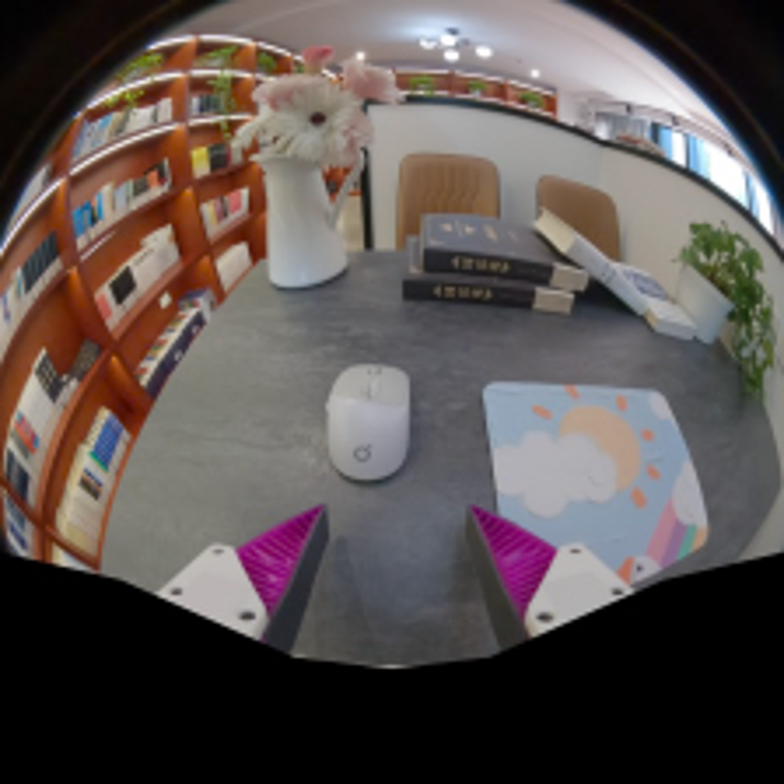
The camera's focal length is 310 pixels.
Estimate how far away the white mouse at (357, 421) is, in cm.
22.5
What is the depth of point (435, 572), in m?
0.173
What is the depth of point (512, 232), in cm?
40.3
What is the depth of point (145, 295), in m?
1.023
